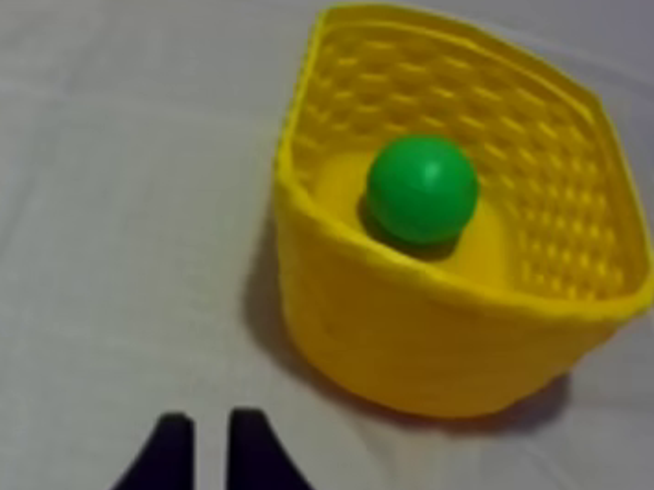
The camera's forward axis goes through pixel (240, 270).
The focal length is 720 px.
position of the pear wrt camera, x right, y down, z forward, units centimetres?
(9.6, -4.2, 36.9)
